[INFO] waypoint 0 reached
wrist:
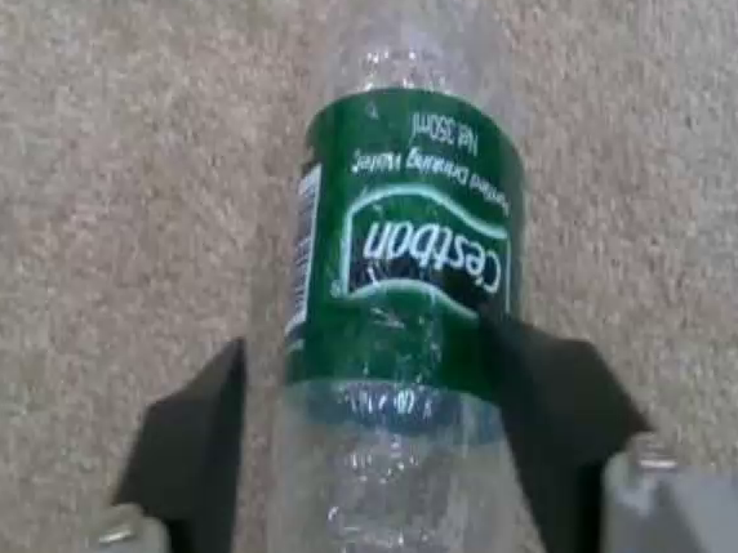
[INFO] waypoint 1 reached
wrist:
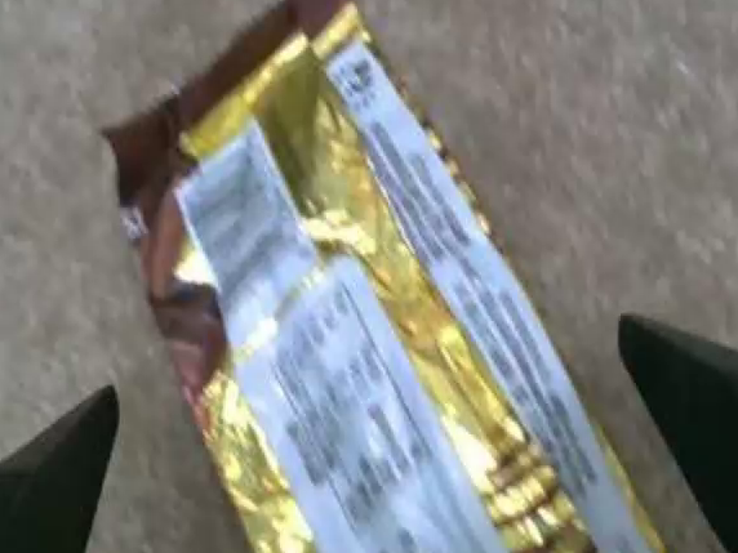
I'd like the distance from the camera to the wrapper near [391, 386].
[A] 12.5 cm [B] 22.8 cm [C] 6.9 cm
A
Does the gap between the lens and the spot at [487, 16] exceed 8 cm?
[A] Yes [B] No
A
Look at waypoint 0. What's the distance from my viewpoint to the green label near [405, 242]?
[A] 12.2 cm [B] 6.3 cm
A
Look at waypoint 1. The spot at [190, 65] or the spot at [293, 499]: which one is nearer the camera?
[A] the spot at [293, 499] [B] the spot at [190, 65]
A
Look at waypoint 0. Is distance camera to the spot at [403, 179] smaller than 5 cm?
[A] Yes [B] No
B
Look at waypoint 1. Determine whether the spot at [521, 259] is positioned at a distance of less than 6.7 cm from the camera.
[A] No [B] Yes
A
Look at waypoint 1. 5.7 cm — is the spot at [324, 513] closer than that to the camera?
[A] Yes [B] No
B
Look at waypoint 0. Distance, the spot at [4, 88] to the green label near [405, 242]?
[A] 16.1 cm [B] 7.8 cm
A
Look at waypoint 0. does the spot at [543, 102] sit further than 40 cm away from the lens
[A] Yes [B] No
B
